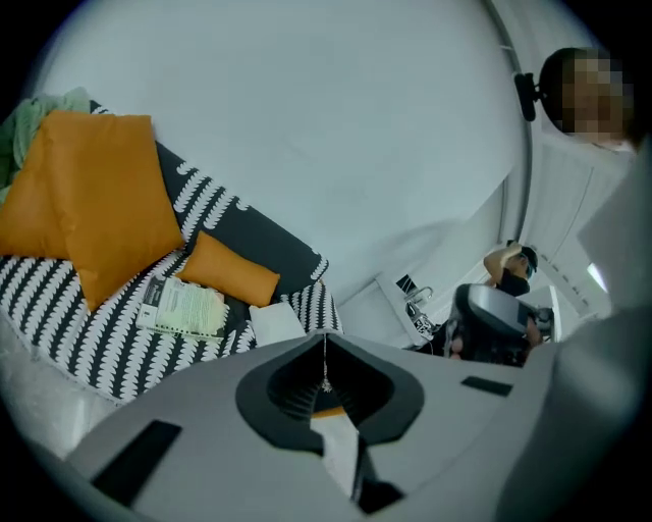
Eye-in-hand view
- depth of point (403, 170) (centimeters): 65.3
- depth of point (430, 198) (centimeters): 78.5
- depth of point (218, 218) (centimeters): 50.9
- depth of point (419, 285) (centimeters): 139.2
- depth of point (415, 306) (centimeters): 87.2
